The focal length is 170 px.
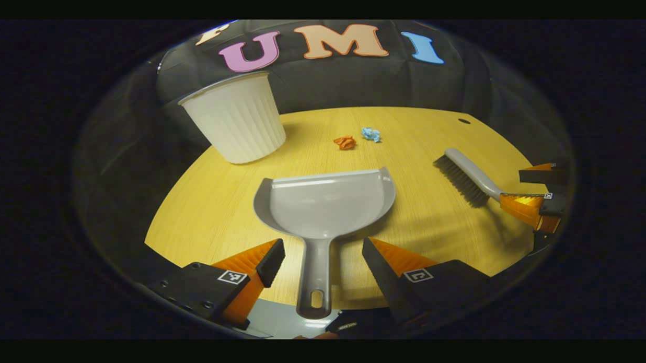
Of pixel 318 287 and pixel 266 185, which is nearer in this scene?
pixel 318 287

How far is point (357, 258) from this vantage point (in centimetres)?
18.8

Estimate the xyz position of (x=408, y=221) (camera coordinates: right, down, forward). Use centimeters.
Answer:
(12.6, 6.6, 21.7)

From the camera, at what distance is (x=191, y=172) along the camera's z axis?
0.437 m

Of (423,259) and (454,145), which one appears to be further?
(454,145)

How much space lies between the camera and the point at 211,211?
283mm

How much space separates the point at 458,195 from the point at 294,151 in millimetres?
383

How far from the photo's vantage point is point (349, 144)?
0.380m

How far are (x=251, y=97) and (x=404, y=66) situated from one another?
23.59 inches

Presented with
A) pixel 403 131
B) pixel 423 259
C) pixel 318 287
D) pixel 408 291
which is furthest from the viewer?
pixel 403 131

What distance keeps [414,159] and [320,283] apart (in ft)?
1.075

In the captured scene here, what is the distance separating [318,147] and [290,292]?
354 millimetres

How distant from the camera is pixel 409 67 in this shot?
452mm

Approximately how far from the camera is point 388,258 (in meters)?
0.102

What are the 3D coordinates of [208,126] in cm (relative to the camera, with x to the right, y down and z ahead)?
(-24.4, -13.4, 27.7)

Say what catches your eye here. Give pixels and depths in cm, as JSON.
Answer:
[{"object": "white ribbed garbage bin", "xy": [234, 120], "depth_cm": 28.9}, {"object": "blue scrap", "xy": [371, 133], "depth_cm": 39.9}, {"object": "dustpan", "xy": [325, 203], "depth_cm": 26.0}, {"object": "orange scrap", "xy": [345, 142], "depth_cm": 37.3}]

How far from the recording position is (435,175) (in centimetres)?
27.8

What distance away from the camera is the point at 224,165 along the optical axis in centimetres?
41.8
